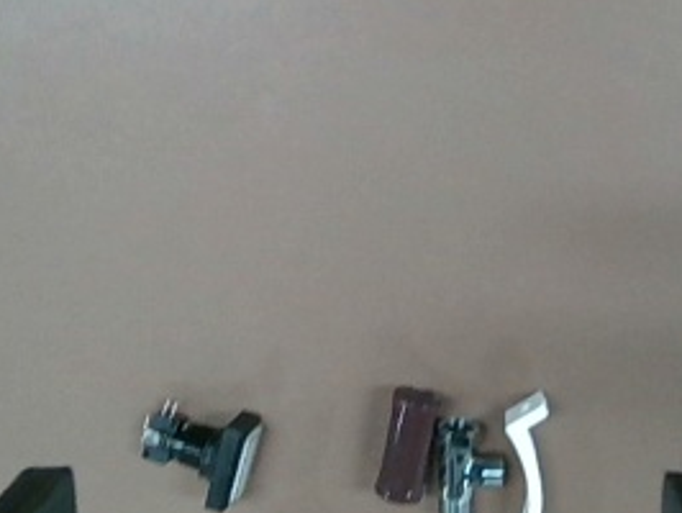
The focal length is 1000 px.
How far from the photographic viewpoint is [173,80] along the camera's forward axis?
0.572 meters

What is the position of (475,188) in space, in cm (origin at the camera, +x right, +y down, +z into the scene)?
(7.8, -4.0, 57.0)

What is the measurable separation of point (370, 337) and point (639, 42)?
0.759ft

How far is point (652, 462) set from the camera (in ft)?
1.946

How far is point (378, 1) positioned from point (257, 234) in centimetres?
15.1

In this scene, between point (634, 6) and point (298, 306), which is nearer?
point (634, 6)

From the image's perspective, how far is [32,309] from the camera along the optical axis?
60.4cm

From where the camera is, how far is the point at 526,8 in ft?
1.799

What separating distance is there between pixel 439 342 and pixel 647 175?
15.5 cm

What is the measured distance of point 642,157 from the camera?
22.02 inches

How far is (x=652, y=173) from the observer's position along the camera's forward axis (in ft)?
1.839

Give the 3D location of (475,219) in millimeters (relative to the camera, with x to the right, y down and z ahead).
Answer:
(78, -22, 574)

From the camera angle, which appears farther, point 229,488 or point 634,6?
point 229,488

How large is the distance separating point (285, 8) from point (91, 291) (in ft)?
0.655

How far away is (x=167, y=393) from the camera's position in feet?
1.994

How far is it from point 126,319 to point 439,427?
0.633 feet

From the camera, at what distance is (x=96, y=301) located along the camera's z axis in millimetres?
600

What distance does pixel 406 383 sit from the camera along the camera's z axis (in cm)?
59.5

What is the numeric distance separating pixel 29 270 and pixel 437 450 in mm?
260

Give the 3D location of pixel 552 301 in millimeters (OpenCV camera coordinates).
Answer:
(124, 26, 579)

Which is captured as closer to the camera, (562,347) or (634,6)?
(634,6)
